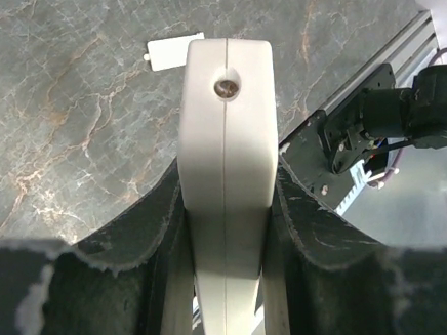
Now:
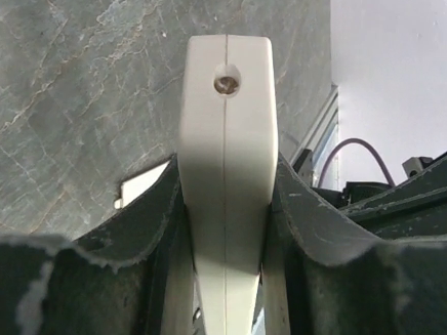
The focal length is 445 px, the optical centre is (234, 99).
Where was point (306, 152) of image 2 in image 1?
[382, 66]
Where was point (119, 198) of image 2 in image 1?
[148, 54]
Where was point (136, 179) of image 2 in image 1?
[161, 42]
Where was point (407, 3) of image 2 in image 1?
out of view
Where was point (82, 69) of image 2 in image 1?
out of view
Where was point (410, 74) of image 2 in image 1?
out of view
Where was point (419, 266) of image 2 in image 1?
on the gripper
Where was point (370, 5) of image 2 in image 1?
out of view
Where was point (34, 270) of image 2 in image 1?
on the gripper
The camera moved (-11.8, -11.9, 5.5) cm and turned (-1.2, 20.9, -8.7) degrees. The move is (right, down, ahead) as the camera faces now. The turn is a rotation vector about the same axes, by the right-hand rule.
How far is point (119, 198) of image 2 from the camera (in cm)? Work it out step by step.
In image 1: (148, 54)
Lens distortion: small
Corrected for the turn = (148, 54) rotated by (1.2, -20.9, 8.7) degrees = (-32, 9)
Parallax in y = 9 - 198 = -189 px
Pixels from centre = 9 - 99 = -90 px
Depth = (focal length * move down - pixels from centre * move ahead) / parallax = (445 * (-11.9) - (-90) * 5.5) / (-189) = (-5295.5 - (-495)) / (-189) = -4800.5 / (-189) = 25.4 cm
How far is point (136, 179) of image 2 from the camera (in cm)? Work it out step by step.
In image 1: (161, 42)
Lens distortion: small
Corrected for the turn = (161, 42) rotated by (1.2, -20.9, 8.7) degrees = (-13, -2)
Parallax in y = -2 - 179 = -181 px
Pixels from centre = -2 - 99 = -101 px
Depth = (focal length * move down - pixels from centre * move ahead) / parallax = (445 * (-11.9) - (-101) * 5.5) / (-181) = (-5295.5 - (-555.5)) / (-181) = -4740 / (-181) = 26.2 cm
